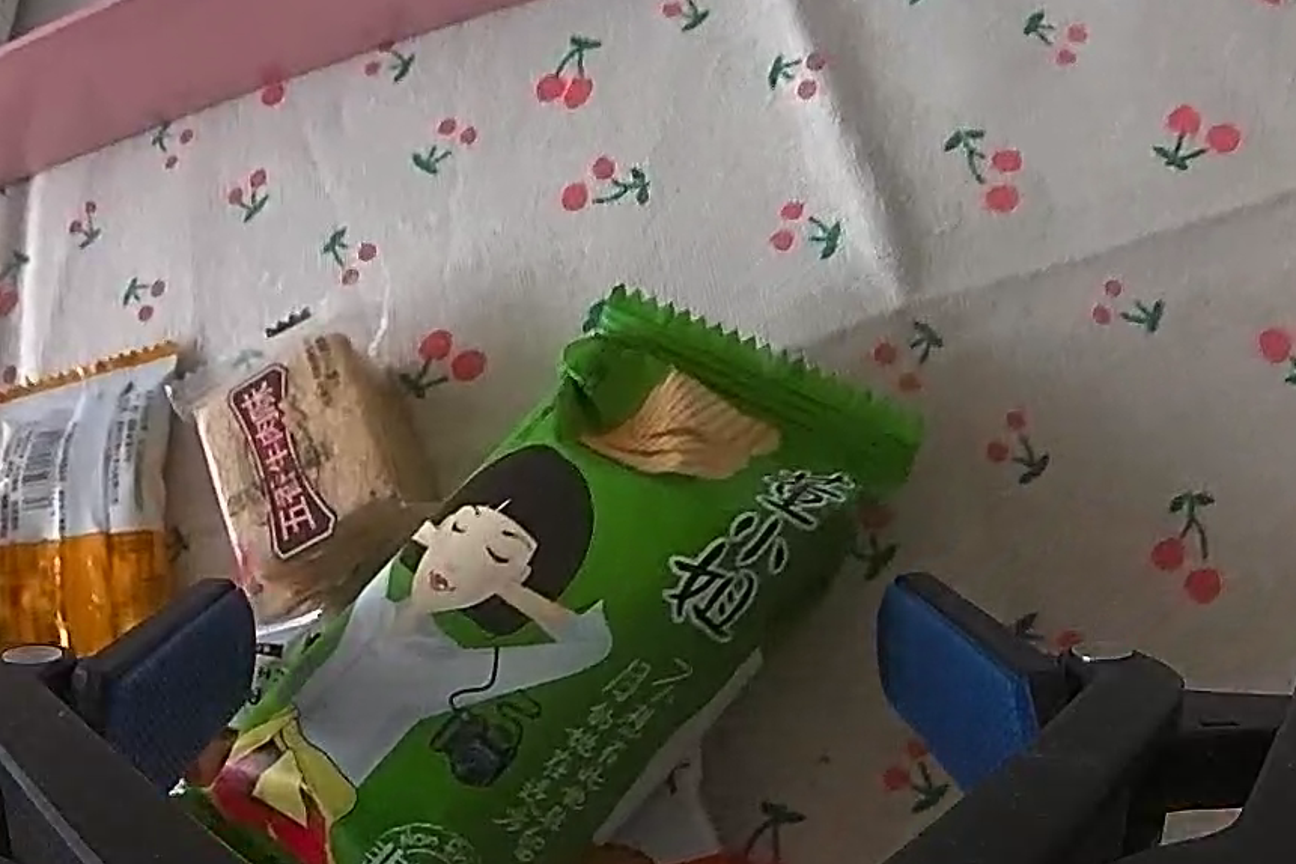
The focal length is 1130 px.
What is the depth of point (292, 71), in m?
0.250
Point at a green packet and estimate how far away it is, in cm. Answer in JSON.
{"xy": [578, 604], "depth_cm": 13.9}
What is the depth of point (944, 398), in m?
0.182
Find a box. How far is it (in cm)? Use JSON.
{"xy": [118, 47], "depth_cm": 22.9}
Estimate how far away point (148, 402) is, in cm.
22.2
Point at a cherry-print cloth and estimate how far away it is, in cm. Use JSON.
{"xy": [1080, 20], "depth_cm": 19.9}
